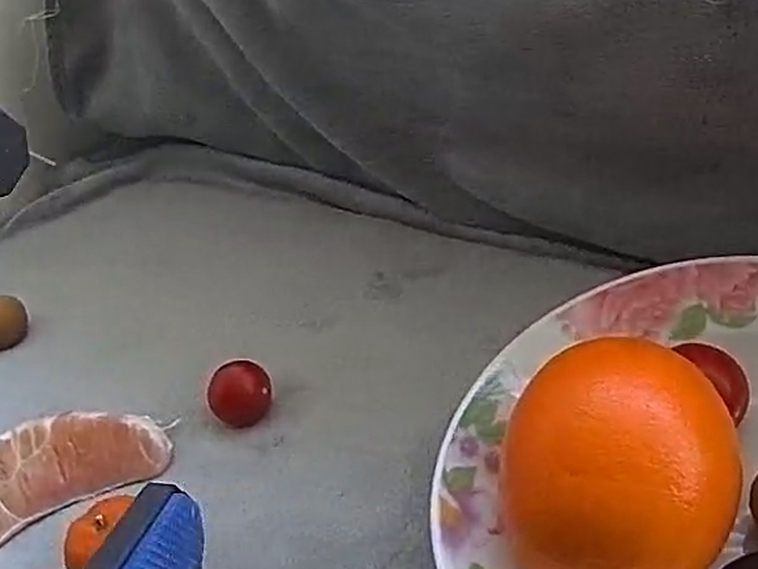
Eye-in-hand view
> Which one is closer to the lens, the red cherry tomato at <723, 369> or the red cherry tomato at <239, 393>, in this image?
It's the red cherry tomato at <723, 369>.
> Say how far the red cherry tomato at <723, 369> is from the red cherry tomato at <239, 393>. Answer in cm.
Around 17.4 cm.
